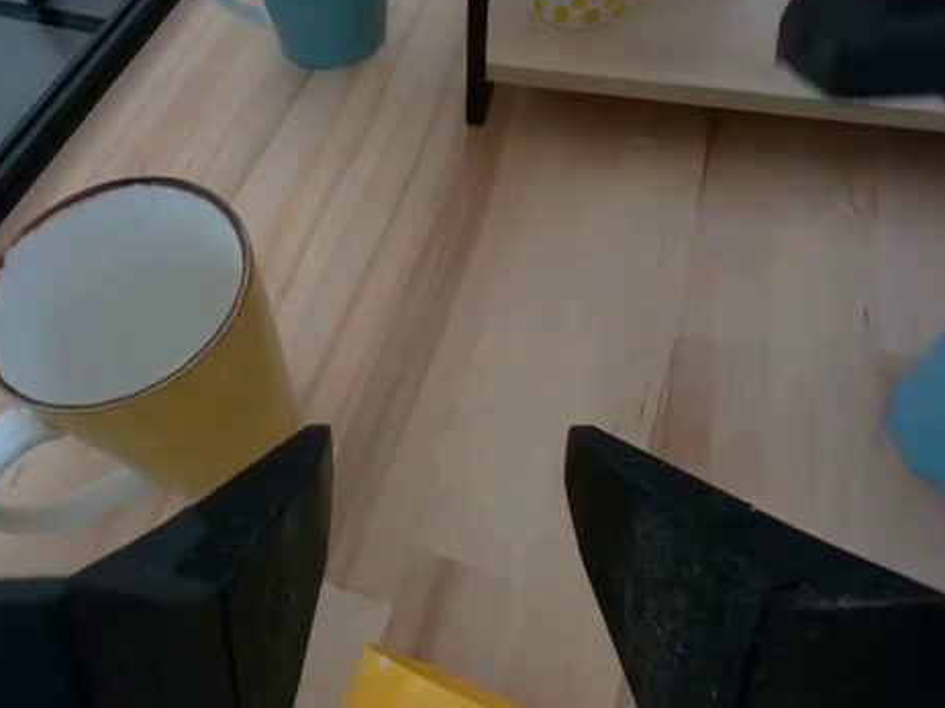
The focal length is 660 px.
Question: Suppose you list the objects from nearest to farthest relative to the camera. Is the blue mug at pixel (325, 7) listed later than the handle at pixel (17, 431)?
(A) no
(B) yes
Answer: (B) yes

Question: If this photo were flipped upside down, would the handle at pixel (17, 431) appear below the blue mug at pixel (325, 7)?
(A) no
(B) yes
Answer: (A) no

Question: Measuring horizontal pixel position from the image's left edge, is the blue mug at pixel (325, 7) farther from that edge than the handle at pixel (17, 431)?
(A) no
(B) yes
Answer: (B) yes

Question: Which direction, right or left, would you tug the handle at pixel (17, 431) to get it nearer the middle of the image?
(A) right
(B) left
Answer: (A) right

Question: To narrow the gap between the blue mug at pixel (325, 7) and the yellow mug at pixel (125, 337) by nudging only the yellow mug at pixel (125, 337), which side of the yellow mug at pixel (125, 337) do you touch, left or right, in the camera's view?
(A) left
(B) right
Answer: (A) left

